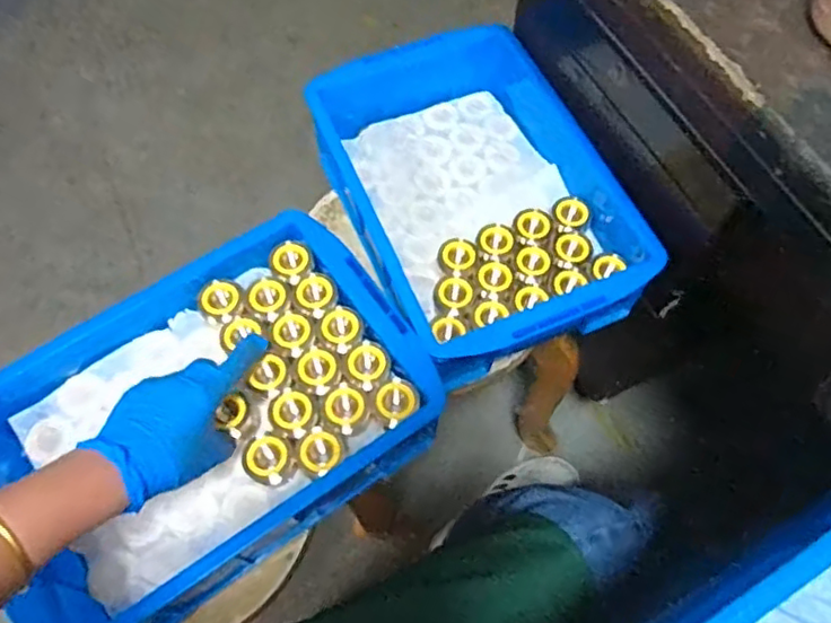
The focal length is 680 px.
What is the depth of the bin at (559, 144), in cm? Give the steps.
Opposite edges: (401, 45), (584, 334)
Physical size ≈ 35.0 cm
Apparent size = √((584 − 401)² + (334 − 45)²) = 342 px
Distance = focal length × physical size / apparent size = 680 × 35.0 / 342 = 69.6 cm
